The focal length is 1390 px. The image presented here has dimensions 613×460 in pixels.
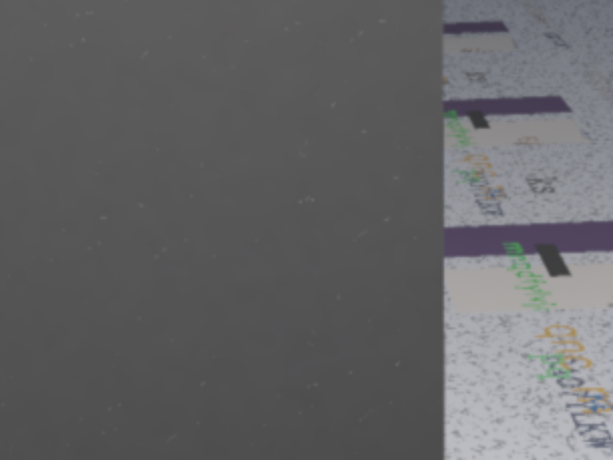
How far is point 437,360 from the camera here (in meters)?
0.442

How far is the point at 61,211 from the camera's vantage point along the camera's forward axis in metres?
0.403

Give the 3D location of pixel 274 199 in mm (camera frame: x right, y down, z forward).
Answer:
(-10, -9, 414)

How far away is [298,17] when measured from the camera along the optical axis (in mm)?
396

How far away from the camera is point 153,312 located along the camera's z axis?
1.375 feet

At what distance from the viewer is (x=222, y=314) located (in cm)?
42.4

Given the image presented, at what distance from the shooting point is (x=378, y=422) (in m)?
0.446

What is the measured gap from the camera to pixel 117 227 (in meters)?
0.408

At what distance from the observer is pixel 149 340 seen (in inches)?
16.62

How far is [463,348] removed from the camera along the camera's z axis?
24.44 inches
